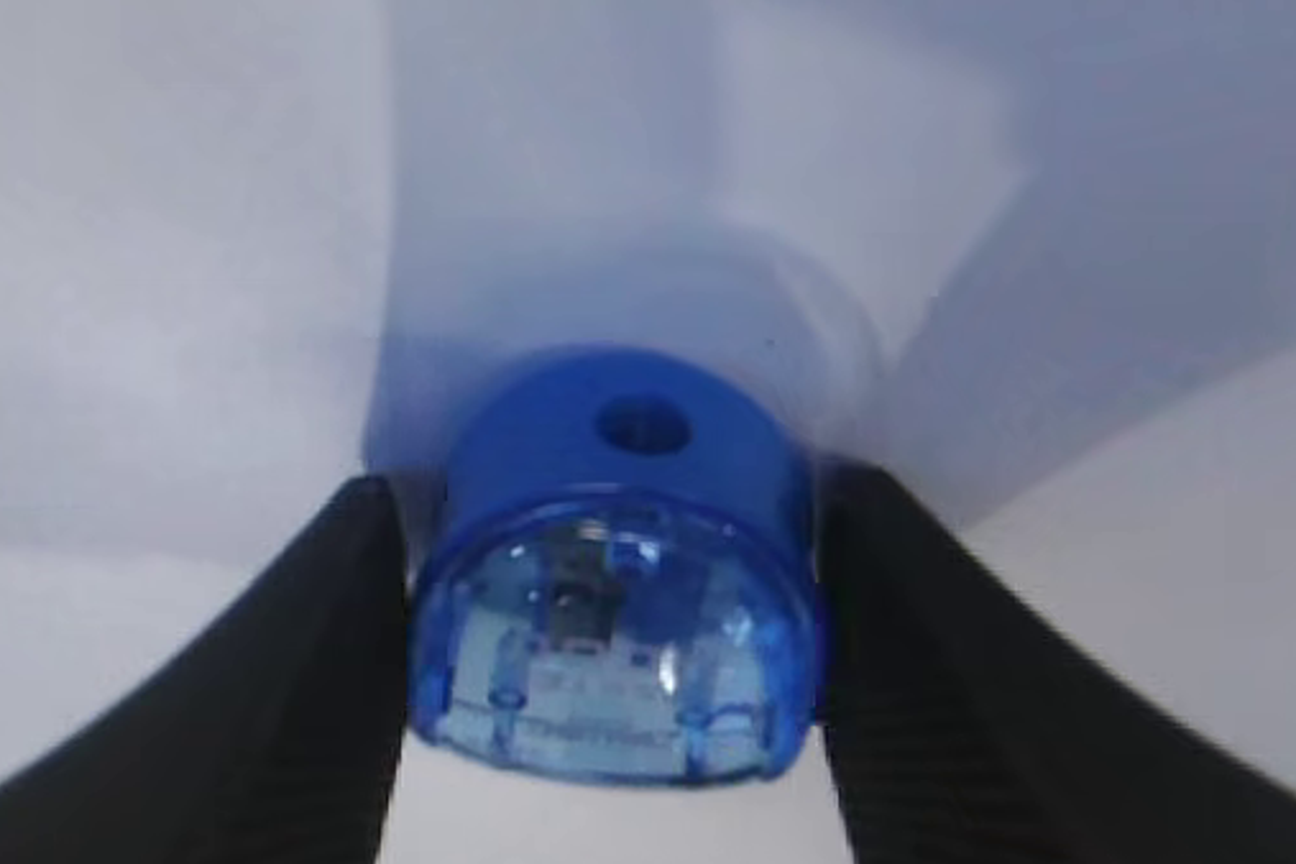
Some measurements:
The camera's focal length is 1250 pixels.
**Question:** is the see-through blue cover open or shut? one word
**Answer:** shut

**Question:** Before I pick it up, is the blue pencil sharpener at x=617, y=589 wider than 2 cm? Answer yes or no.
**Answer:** yes

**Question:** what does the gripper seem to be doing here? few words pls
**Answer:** gripping a blue pencil sharpener

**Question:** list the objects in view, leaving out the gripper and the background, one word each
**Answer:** sharpener

